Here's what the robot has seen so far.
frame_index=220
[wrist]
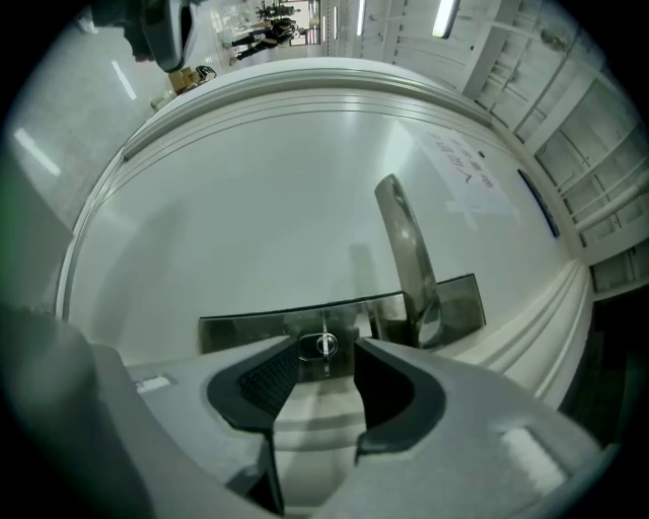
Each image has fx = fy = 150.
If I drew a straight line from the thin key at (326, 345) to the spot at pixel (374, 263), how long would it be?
around 9.5 centimeters

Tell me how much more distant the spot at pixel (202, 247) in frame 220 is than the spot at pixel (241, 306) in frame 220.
around 2.3 centimeters

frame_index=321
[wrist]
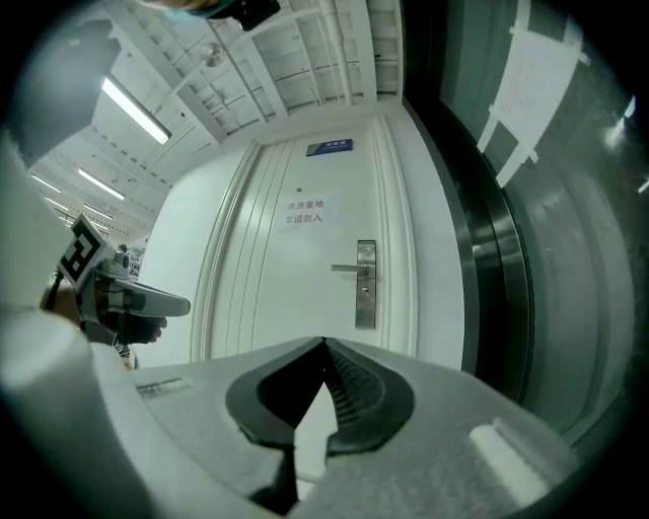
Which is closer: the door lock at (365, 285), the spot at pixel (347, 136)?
the door lock at (365, 285)

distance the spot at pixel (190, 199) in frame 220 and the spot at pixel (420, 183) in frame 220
around 36.8 centimeters

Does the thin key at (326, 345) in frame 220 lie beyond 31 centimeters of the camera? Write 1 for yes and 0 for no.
0

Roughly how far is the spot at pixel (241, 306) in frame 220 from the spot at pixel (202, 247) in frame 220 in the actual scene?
around 9.8 centimeters

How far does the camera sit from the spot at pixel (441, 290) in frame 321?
around 42.8 centimeters

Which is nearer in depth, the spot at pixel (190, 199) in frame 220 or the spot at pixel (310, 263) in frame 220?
the spot at pixel (310, 263) in frame 220

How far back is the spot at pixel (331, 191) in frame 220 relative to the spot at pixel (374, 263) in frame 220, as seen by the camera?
around 3.2 centimeters

